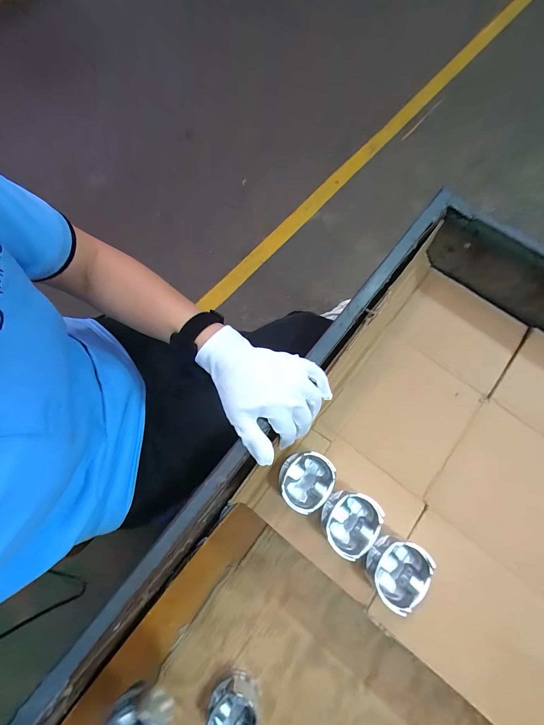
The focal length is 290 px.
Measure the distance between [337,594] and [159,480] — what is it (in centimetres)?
35.3

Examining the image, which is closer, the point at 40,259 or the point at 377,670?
the point at 40,259

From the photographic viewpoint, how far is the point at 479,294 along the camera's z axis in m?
0.525

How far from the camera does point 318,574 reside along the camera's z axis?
1.621 ft

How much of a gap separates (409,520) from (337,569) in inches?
4.89

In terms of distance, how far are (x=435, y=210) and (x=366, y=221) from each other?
928 mm

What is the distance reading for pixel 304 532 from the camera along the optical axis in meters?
0.413

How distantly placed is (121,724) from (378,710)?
0.365 m

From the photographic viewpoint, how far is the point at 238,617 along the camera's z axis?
48.1 cm

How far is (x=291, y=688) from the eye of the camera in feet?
1.481

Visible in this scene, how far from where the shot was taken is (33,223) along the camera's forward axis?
264 mm

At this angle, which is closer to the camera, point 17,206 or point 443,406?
point 17,206

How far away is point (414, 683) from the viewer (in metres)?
0.457

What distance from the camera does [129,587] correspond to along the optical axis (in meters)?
0.289

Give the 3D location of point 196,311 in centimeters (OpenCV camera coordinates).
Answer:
(-9.0, -6.2, 35.1)

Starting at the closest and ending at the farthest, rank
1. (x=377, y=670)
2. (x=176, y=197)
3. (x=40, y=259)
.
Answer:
(x=40, y=259) < (x=377, y=670) < (x=176, y=197)

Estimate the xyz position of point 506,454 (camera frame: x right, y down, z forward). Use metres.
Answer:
(0.385, 0.152, 0.480)

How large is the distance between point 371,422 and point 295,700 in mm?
441

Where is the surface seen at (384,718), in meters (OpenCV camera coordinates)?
(0.168, 0.533, 0.438)

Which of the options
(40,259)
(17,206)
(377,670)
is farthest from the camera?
(377,670)

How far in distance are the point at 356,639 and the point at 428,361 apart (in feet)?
1.514

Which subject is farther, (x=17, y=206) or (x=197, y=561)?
(x=197, y=561)

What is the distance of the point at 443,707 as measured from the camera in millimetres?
446
